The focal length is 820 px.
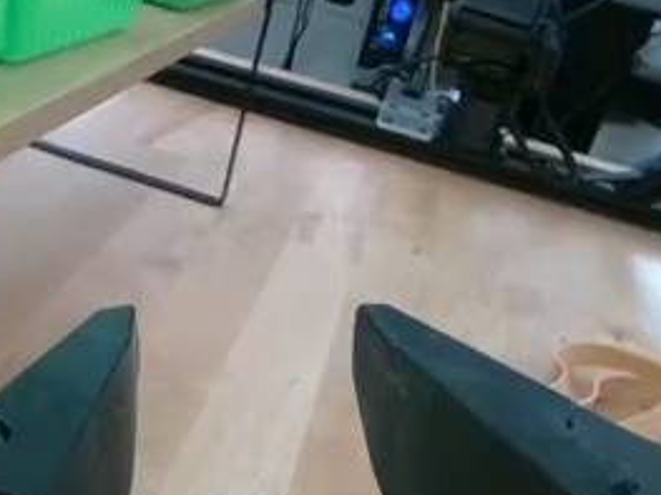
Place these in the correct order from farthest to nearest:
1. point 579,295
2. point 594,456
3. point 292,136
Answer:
point 292,136, point 579,295, point 594,456

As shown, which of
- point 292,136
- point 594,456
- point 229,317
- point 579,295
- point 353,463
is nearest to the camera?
point 594,456

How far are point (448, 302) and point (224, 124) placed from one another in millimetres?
266

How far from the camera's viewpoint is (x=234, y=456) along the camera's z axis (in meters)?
0.33

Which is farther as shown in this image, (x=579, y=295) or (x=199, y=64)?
(x=199, y=64)

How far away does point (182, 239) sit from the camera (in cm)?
47.8

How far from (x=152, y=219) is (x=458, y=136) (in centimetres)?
32.7

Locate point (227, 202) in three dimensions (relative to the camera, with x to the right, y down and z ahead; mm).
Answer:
(-70, -30, 540)

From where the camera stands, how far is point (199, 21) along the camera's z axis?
36.9 cm

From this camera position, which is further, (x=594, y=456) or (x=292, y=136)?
(x=292, y=136)

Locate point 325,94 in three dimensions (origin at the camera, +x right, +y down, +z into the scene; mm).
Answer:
(-7, -142, 758)

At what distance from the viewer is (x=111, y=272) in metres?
0.43

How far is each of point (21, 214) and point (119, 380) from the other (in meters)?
0.40

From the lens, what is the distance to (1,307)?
1.217 feet

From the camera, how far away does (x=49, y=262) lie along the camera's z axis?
1.370ft

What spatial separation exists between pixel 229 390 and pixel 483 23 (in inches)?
17.07

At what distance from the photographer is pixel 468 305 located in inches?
19.94

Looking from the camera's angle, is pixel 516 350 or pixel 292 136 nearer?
pixel 516 350

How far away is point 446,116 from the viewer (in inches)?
28.94

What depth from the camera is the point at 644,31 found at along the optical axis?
102.8 centimetres

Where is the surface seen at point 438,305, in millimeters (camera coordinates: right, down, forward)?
(60, 33, 496)

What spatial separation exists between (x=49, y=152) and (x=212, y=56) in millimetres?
265

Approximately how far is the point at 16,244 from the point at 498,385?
387 millimetres
